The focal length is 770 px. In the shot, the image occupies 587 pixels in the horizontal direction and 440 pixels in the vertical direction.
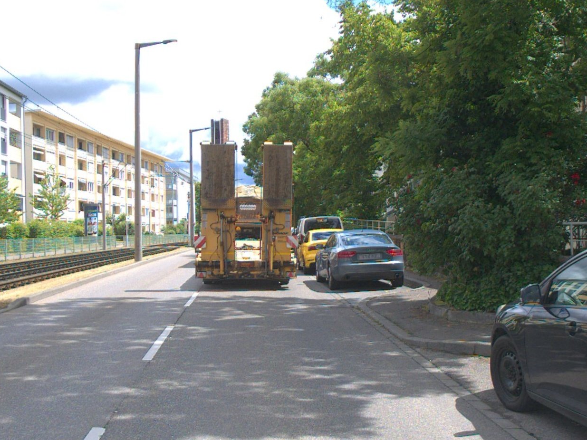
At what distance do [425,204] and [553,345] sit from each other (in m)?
5.45

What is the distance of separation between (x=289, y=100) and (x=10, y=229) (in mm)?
26815

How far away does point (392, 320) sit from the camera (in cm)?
1233

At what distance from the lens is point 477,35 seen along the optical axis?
1068 cm

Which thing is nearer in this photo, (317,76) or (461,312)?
(461,312)

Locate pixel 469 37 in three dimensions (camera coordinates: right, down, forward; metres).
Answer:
(2.52, -2.49, 11.16)

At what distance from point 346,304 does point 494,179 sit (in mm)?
4709

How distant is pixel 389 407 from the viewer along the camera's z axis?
6678mm

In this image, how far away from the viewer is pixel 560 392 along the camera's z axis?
228 inches

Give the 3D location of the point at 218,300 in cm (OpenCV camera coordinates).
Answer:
(-159, 162, 1619)

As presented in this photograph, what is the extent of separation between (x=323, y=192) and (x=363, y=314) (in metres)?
27.0

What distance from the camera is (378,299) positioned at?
49.9 feet

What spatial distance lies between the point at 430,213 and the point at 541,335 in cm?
514

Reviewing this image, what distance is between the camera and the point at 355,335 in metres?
10.8

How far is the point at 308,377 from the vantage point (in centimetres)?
786

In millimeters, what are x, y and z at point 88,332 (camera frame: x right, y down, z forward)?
(-2958, 1555, 10951)

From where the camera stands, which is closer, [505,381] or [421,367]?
[505,381]

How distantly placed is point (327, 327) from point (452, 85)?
4.14 m

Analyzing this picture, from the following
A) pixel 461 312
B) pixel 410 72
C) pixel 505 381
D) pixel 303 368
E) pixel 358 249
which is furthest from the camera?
pixel 358 249

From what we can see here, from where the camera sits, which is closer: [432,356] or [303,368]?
[303,368]

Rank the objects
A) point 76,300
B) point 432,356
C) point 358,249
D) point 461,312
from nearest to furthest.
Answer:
point 432,356, point 461,312, point 76,300, point 358,249

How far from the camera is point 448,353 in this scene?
30.4 ft

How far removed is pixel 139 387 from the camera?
7236 millimetres
